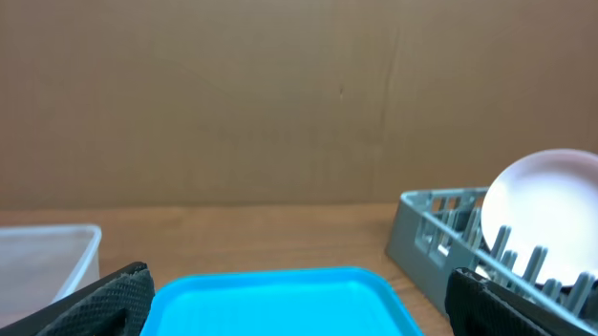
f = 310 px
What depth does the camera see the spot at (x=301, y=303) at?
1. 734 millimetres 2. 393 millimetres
2

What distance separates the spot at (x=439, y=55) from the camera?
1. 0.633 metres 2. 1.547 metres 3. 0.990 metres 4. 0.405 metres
1

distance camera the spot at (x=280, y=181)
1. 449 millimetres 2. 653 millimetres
2

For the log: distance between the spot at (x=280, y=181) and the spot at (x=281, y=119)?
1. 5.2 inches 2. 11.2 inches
1

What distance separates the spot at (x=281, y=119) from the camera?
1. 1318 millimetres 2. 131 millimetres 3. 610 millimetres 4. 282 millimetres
3

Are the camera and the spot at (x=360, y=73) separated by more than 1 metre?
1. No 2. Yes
1

